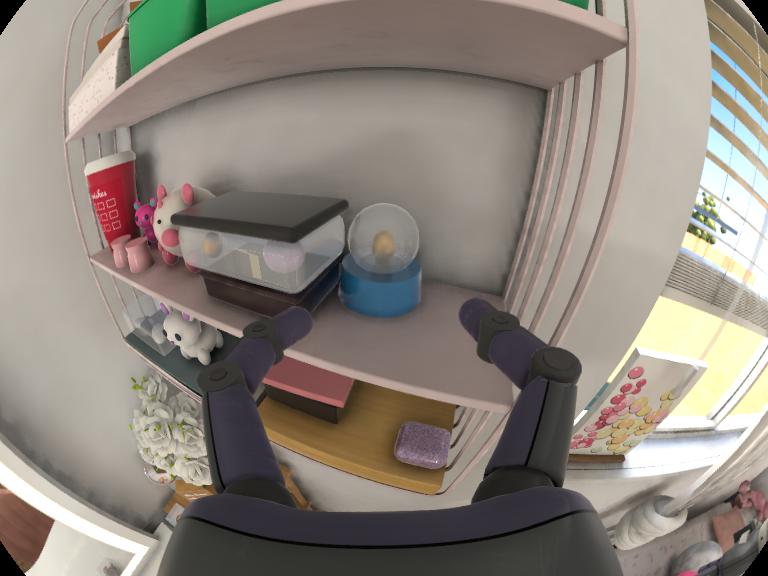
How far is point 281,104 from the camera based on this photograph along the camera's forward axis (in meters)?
0.23

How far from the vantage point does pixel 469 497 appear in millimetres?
546

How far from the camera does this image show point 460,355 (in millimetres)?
190

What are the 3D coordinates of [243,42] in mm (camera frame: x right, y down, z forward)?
(-83, -145, 103)

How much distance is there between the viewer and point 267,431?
285 mm

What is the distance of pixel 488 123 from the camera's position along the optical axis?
0.629 feet

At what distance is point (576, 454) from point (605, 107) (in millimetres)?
604

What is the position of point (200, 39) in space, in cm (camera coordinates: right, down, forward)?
(-10.4, -14.1, 8.6)

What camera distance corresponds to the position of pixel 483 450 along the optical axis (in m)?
0.18

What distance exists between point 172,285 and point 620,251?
45.9 cm

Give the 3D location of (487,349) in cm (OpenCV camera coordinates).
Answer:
(4.3, 2.6, 10.8)

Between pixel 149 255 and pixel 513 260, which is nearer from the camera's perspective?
pixel 513 260

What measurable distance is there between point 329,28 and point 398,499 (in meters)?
0.96

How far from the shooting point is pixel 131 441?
44.0 cm

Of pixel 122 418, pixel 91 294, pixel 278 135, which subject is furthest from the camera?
pixel 122 418

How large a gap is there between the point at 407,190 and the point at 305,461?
0.79 meters

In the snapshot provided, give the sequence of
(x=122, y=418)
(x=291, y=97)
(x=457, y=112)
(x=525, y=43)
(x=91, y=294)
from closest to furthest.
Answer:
(x=525, y=43) < (x=457, y=112) < (x=291, y=97) < (x=91, y=294) < (x=122, y=418)

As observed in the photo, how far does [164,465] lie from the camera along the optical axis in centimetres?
41.3

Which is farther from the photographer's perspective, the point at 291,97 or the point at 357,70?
the point at 291,97

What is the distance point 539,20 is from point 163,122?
470 mm

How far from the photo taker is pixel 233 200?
21.6cm

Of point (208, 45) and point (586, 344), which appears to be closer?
point (208, 45)

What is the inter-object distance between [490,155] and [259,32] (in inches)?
7.69
